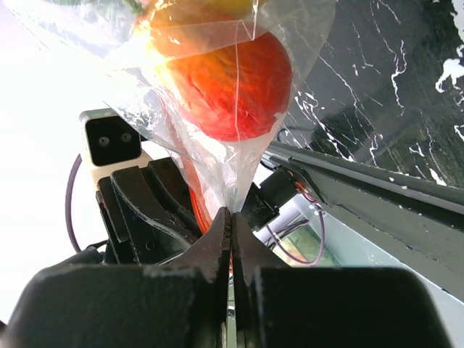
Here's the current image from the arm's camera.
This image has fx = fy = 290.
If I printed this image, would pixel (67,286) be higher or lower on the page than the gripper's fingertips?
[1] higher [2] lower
[2]
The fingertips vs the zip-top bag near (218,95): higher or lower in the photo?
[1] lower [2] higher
[1]
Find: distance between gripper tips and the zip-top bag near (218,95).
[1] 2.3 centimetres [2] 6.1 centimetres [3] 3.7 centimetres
[2]
